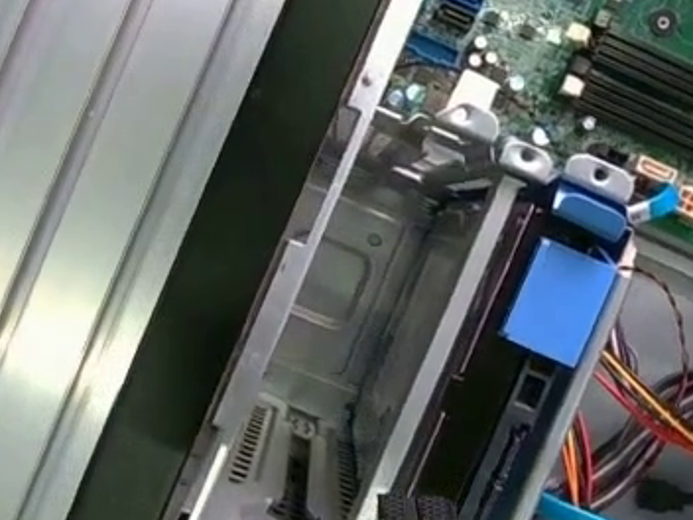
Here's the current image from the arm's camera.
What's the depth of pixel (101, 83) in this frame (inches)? 13.2 in from the camera.
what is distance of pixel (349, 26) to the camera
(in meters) The depth is 0.164 m.
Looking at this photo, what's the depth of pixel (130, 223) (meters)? Pixel (130, 223) sits about 0.341 m away.
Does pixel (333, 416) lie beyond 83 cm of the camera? nope
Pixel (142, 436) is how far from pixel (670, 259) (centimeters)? It comes to 25.3 cm.
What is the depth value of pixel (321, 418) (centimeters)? I'd estimate 33.8 cm.
